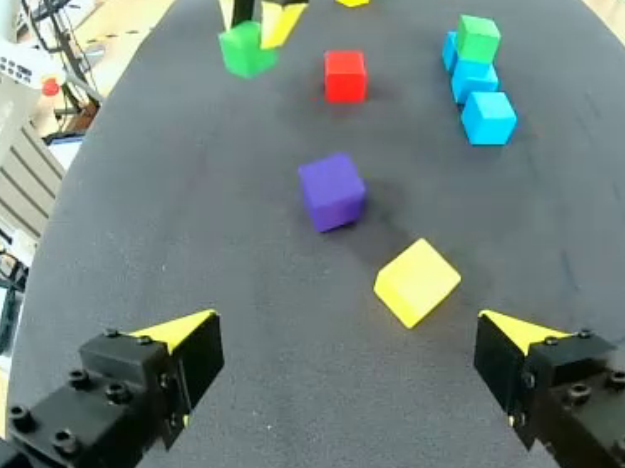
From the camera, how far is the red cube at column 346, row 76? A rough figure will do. 25 cm
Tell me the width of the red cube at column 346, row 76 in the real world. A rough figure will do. 3 cm
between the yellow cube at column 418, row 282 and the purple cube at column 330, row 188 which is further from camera the purple cube
